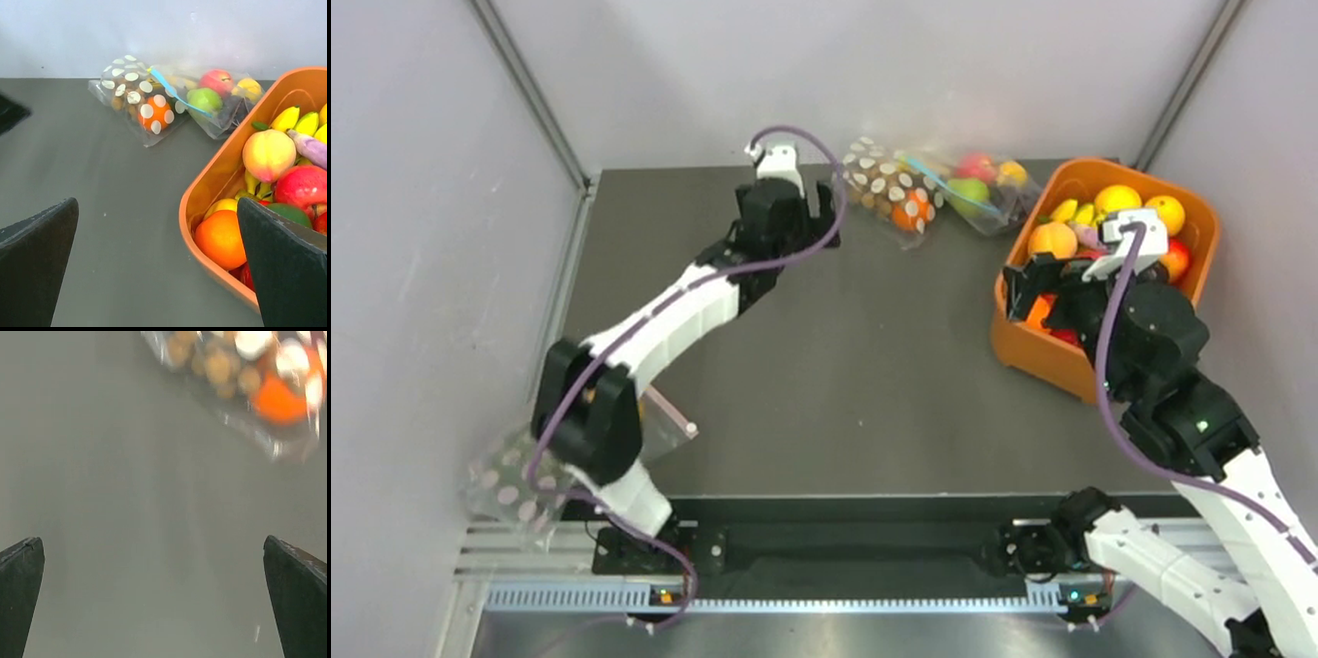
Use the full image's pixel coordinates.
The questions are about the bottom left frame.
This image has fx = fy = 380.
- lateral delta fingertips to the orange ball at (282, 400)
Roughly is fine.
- Right by 12 centimeters.
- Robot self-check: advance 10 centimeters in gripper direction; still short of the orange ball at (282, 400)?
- Yes.
